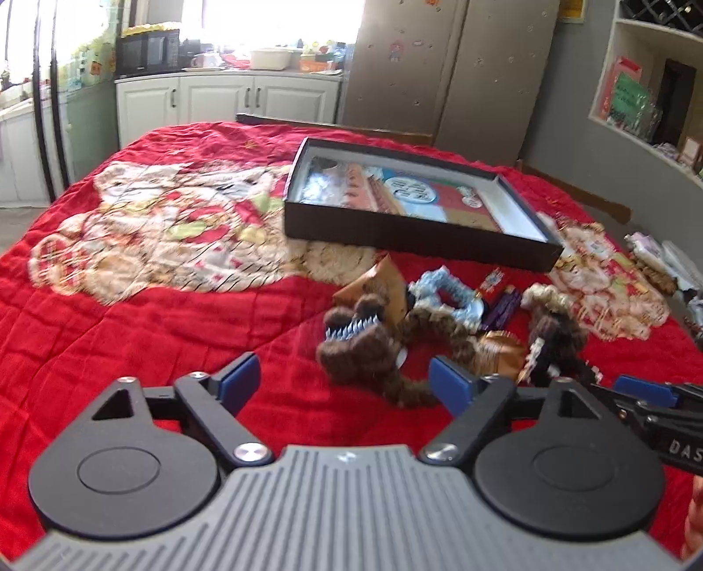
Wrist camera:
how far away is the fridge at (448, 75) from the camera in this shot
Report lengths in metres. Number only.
1.179
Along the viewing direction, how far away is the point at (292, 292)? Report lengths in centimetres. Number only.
25.4
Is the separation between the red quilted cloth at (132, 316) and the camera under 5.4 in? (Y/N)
N
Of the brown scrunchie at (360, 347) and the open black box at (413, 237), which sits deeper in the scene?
open black box
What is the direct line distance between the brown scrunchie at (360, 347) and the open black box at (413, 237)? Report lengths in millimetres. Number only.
162
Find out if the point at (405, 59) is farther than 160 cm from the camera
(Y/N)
N
